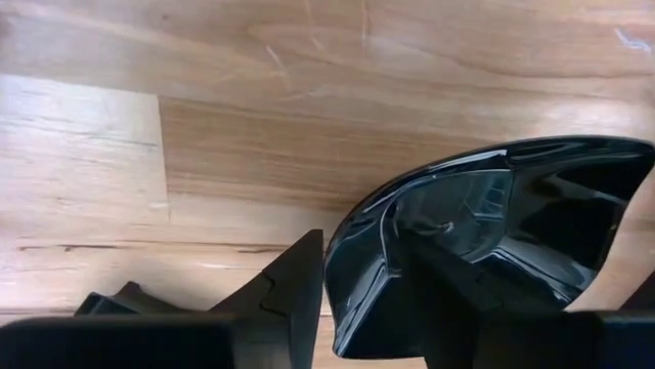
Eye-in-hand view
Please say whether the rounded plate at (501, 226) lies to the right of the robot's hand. Yes.
